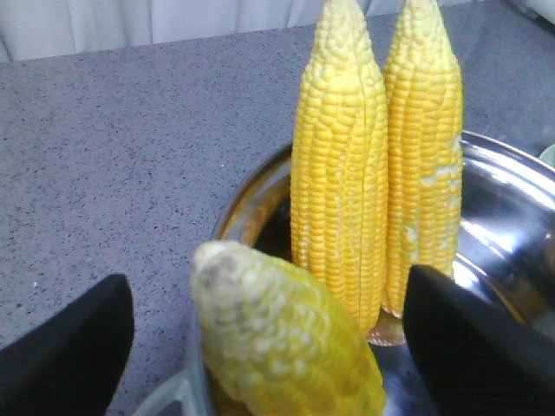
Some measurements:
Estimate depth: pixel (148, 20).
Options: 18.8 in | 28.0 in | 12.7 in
18.8 in
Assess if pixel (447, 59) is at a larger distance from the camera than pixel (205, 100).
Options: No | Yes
No
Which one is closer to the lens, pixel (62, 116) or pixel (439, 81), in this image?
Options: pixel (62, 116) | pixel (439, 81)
pixel (439, 81)
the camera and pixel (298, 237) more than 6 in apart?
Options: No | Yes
Yes
